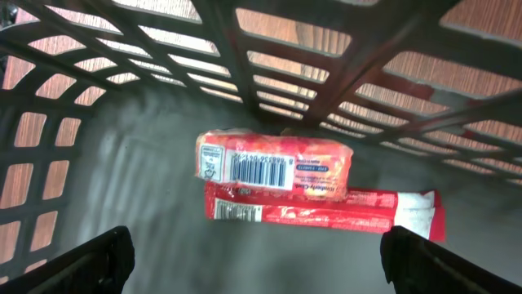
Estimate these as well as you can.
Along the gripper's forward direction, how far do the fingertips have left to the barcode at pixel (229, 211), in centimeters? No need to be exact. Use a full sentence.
Measured along the approach axis, the fingertips are short of the barcode at pixel (229, 211) by 7 cm.
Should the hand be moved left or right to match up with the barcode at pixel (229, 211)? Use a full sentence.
In this image, the barcode at pixel (229, 211) sits on the gripper's left.
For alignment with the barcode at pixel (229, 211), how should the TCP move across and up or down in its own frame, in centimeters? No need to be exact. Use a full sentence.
In the end effector's frame, pointing the fingers straight at the barcode at pixel (229, 211) calls for a shift of 2 cm left and 4 cm down.
